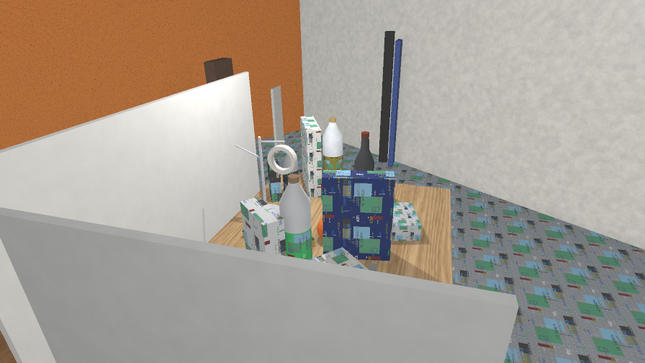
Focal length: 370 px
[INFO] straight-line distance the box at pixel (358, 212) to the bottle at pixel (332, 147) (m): 0.50
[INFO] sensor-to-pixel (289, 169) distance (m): 1.30
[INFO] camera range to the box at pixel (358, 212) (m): 1.11
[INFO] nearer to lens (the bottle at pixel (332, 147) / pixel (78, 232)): pixel (78, 232)
